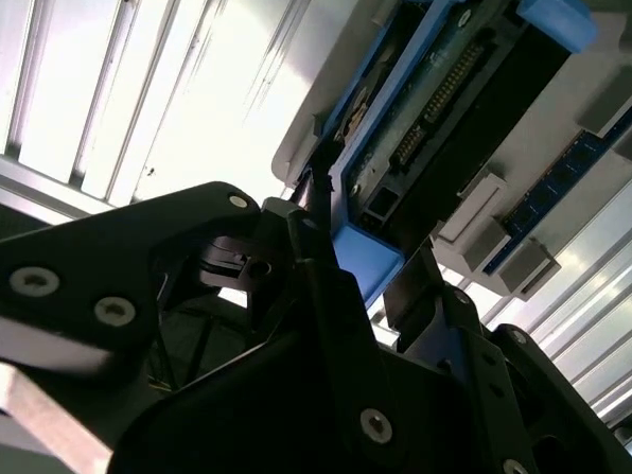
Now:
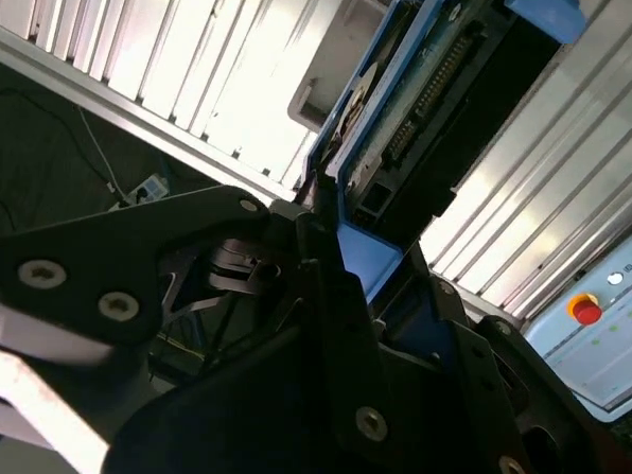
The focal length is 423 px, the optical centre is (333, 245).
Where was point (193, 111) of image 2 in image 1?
[112, 172]
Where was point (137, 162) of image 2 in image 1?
hidden
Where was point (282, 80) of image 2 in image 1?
[262, 115]
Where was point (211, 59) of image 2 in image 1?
[134, 82]
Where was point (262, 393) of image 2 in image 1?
on the gripper
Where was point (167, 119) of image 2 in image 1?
[67, 183]
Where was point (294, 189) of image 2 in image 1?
hidden
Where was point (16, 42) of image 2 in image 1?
out of view
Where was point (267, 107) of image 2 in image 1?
[238, 160]
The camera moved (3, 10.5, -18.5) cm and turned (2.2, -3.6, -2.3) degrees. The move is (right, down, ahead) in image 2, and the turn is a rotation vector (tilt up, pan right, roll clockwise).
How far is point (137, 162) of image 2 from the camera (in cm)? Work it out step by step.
Match in image 1: hidden, so can't triangulate
Depth: about 138.1 cm
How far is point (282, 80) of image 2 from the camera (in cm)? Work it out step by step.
Match in image 1: (262, 115)
Lens distortion: small
Corrected for the turn = (262, 115) rotated by (-2.2, 3.6, 2.3) degrees = (295, 131)
Parallax in y = 131 - 80 = 51 px
Pixels from centre = 131 - 245 = -114 px
Depth = (focal length * move down - pixels from centre * move ahead) / parallax = (423 * 10.5 - (-114) * (-18.5)) / 51 = (4441.5 - 2109) / 51 = 2332.5 / 51 = 45.7 cm
